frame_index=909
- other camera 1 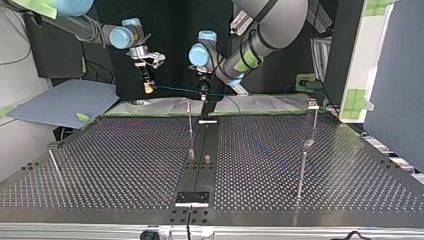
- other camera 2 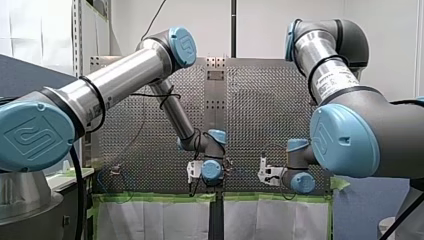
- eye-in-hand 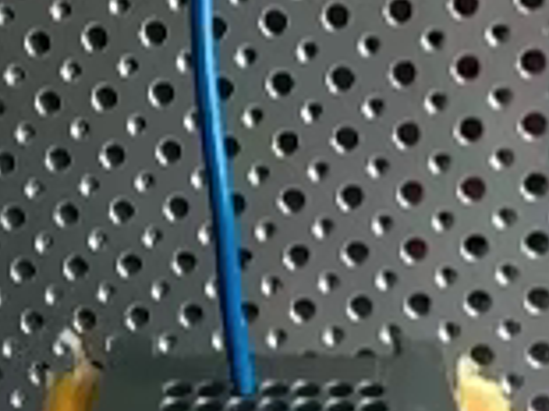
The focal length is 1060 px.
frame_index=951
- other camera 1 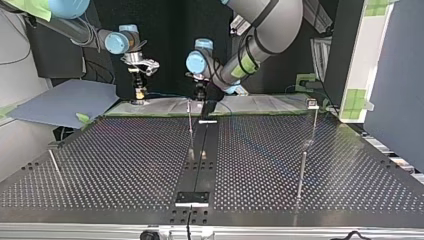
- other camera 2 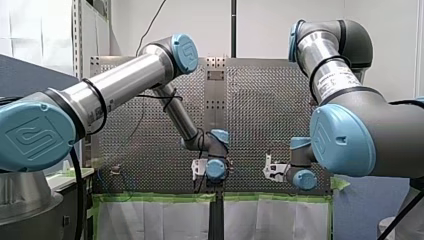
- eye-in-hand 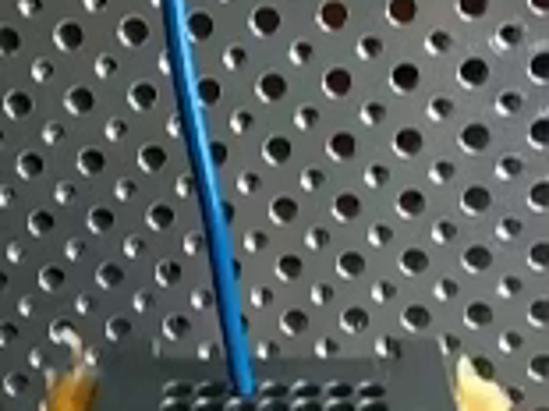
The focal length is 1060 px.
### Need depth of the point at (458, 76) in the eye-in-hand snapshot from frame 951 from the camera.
0.321 metres

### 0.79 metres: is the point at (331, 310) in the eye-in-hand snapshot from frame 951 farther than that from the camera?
no

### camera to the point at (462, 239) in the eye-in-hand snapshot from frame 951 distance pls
0.338 metres

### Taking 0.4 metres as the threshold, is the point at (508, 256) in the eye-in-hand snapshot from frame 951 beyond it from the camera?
no

